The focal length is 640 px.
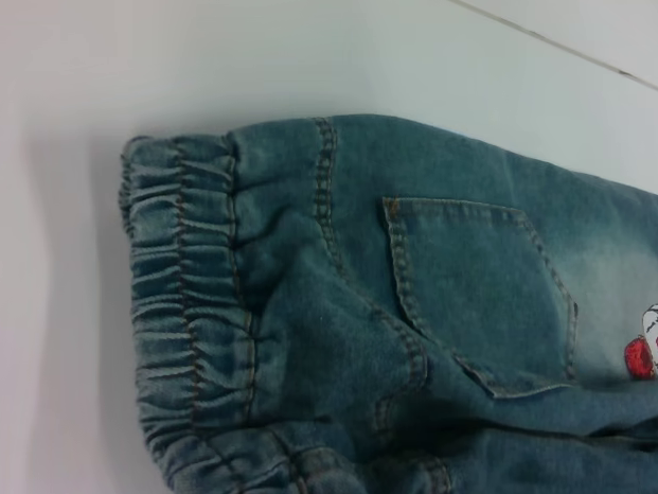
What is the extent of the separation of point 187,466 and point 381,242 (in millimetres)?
142

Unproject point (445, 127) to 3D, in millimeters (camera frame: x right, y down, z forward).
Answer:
(68, -70, 381)

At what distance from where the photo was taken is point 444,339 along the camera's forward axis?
1.045 feet

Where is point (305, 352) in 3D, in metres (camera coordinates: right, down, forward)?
(-0.009, 0.042, 0.255)

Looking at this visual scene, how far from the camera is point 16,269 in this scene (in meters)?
0.223

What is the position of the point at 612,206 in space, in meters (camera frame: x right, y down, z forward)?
(0.193, -0.028, 0.444)

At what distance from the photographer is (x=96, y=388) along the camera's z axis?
8.80 inches

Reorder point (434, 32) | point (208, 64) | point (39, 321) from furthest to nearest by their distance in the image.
1. point (434, 32)
2. point (208, 64)
3. point (39, 321)

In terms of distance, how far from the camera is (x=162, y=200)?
0.251 metres

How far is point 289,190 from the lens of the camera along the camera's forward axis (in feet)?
0.944

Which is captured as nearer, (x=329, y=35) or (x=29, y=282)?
(x=29, y=282)

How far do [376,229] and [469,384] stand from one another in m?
0.085

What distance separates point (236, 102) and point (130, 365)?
0.133 meters

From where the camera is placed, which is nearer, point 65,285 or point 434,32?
point 65,285

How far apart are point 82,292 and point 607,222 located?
34.1 cm

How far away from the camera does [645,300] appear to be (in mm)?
428

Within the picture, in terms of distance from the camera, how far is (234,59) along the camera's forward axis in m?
0.309

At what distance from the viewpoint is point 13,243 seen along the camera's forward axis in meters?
0.226

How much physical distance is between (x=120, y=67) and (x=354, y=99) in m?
0.125

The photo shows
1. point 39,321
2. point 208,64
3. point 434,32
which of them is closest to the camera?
point 39,321

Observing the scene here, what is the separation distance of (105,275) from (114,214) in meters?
0.025

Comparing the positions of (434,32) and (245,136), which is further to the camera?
(434,32)

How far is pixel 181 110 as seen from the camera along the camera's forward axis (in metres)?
0.284
